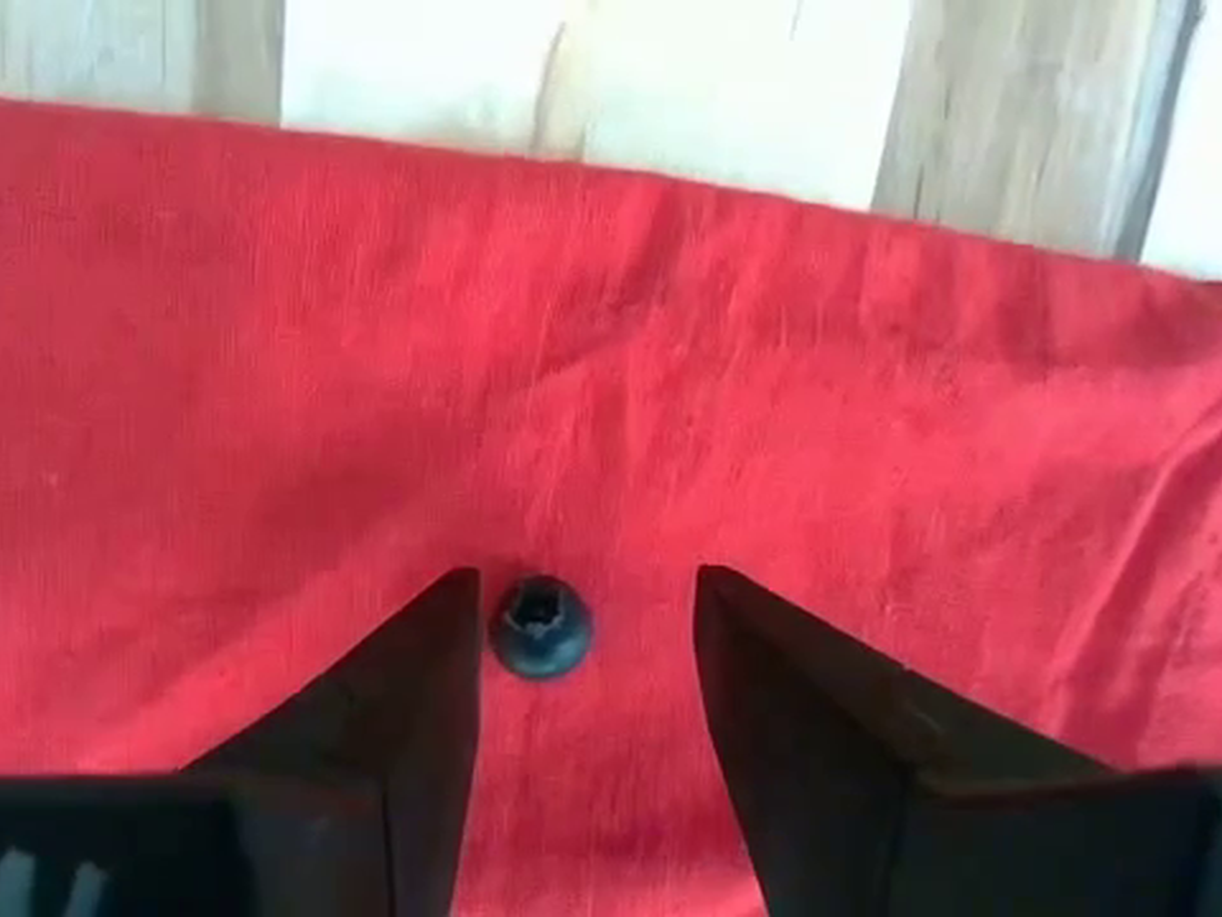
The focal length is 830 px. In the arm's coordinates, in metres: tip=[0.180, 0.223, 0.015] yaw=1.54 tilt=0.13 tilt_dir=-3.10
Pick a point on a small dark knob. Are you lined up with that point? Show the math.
Small dark knob: at (540, 632)
Spot straight below the gripper: (594, 574)
Offset right in the picture ≈ -0.008 m
Offset up in the picture ≈ -0.007 m
Picture right, in the arm's axes = (cos(yaw), sin(yaw)) = (cos(1.54), sin(1.54)) = (0.031, 1.000)
Picture up, in the arm's axes = (-sin(yaw), cos(yaw)) = (-1.000, 0.031)
Move = offset right × picture right + offset up × picture up = -0.008 × (0.031, 1.000) + (-0.007) × (-1.000, 0.031) = (0.007, -0.008) m
Goal = tip + move = (0.180, 0.223) + (0.007, -0.008) = (0.187, 0.215) m
Distance to move = √(0.007² + (-0.008)²) = 0.011 m
Lined up (within 0.02 m)? 0.011 < 0.02, so yes
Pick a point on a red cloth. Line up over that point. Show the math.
Red cloth: at (156, 378)
Spot straight below the gripper: (594, 574)
Offset right in the picture ≈ -0.061 m
Offset up in the picture ≈ 0.027 m
Picture right, in the arm's axes = (cos(yaw), sin(yaw)) = (cos(1.54), sin(1.54)) = (0.031, 1.000)
Picture up, in the arm's axes = (-sin(yaw), cos(yaw)) = (-1.000, 0.031)
Move = offset right × picture right + offset up × picture up = -0.061 × (0.031, 1.000) + 0.027 × (-1.000, 0.031) = (-0.029, -0.060) m
Goal = tip + move = (0.180, 0.223) + (-0.029, -0.060) = (0.151, 0.163) m
Distance to move = √((-0.029)² + (-0.060)²) = 0.067 m
Lined up before the move (within 0.02 m)? 0.067 ≥ 0.02, so no
